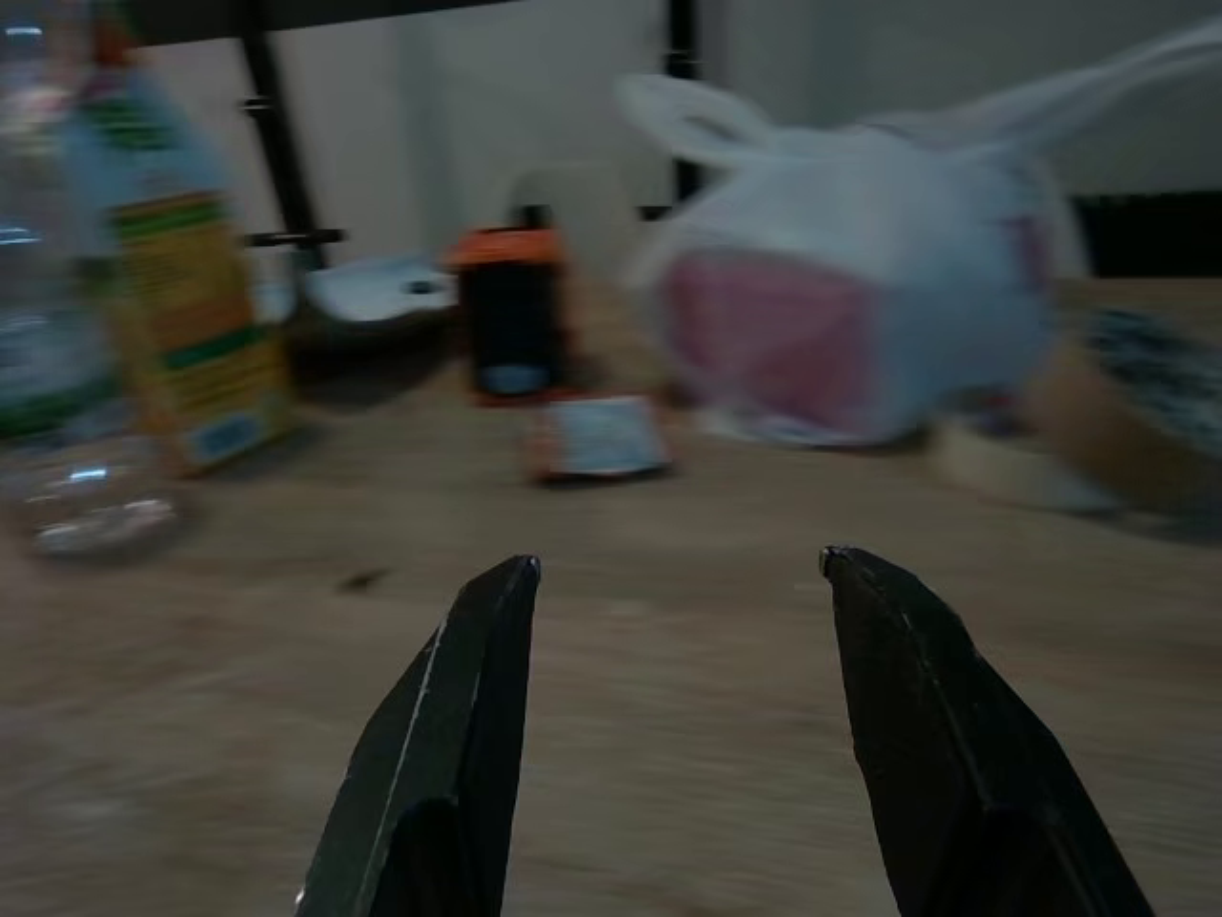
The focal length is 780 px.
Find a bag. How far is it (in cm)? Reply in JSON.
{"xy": [860, 276], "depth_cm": 33.2}
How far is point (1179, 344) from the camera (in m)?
0.314
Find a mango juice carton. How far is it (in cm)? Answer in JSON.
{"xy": [167, 276], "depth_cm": 35.5}
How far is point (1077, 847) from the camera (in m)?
0.062
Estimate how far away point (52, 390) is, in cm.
30.4
